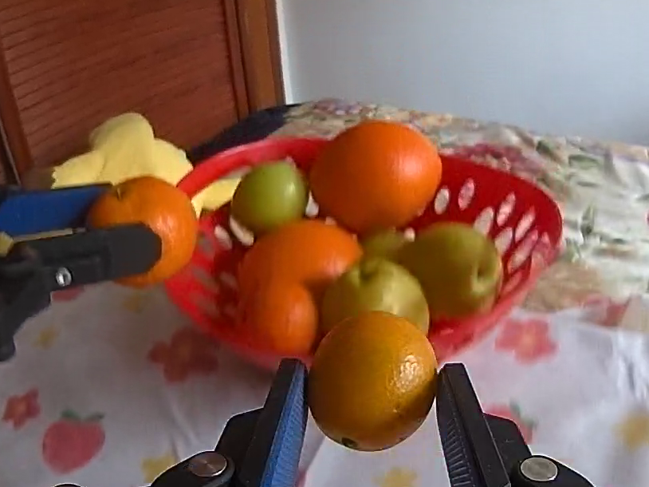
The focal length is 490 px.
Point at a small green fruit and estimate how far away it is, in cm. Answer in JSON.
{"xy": [270, 197], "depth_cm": 32.3}
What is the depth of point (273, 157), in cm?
37.1
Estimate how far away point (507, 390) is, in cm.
28.6
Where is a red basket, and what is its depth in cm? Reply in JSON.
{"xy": [509, 208], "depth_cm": 32.1}
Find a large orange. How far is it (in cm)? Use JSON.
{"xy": [376, 176], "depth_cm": 31.5}
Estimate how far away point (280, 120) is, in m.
1.35
